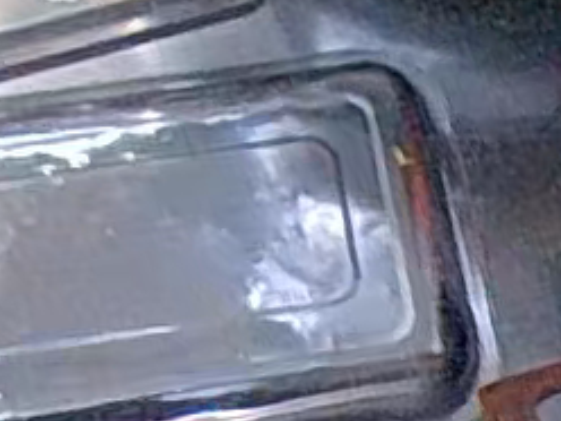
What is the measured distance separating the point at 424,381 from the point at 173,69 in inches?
7.55

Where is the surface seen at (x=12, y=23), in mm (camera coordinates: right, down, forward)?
(-128, -89, 668)

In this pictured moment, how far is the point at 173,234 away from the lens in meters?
0.597

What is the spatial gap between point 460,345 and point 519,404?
16.3cm

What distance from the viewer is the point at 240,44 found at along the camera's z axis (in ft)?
2.134

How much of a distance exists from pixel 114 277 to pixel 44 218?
0.041 metres

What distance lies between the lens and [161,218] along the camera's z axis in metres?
0.599

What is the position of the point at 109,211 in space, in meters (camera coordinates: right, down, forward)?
(-0.074, 0.001, 0.599)

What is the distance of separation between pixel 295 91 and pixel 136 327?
0.135 meters

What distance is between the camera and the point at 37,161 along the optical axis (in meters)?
0.609

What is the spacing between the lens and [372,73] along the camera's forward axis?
0.629 metres

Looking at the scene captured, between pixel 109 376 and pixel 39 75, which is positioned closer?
pixel 109 376

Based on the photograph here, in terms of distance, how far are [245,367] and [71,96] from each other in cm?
15.4

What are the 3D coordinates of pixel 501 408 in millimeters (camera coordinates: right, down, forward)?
(69, 62, 419)

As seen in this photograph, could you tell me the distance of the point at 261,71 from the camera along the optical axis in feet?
2.098

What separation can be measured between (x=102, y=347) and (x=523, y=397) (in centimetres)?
21.9

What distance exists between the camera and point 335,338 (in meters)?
0.582

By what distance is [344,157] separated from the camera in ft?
2.016

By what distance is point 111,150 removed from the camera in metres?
0.616

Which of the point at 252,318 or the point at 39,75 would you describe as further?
the point at 39,75
